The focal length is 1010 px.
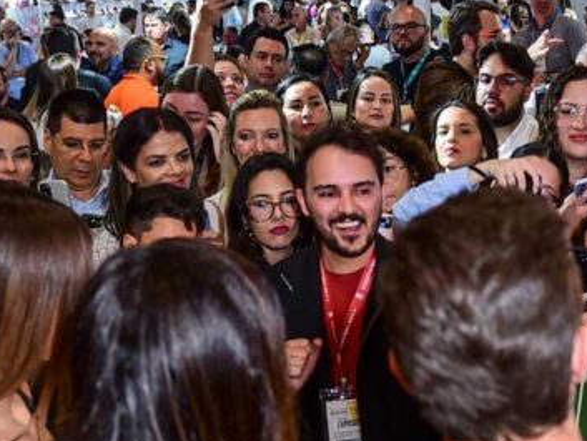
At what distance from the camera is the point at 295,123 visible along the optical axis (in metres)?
4.41

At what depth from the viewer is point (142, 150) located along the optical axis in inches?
126

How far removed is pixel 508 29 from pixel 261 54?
701cm

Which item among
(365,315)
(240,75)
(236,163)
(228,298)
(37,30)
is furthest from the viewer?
(37,30)

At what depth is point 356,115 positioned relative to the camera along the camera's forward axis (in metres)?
4.29

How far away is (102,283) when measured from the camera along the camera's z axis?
122 centimetres

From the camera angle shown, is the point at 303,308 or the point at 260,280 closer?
the point at 260,280

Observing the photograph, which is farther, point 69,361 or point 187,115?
point 187,115

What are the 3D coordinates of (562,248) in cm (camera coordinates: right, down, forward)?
(31, 3, 113)

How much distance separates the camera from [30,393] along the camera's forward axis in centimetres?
178

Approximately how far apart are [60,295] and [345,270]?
106 cm

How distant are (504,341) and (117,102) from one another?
5009mm

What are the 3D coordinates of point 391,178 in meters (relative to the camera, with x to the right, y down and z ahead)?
(0.33, -0.14, 3.36)

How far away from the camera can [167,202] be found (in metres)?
2.76

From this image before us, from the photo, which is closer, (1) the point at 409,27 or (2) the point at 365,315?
(2) the point at 365,315

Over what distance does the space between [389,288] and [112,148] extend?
2.33 m

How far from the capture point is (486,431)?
3.47ft

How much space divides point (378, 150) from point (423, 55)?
10.9 feet

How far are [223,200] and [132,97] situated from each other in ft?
7.83

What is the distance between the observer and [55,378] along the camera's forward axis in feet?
5.04

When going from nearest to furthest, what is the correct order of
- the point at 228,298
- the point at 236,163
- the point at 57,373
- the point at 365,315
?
the point at 228,298, the point at 57,373, the point at 365,315, the point at 236,163

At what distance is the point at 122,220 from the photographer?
320 cm

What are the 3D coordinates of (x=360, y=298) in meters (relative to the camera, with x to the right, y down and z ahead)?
(0.16, 0.19, 2.42)
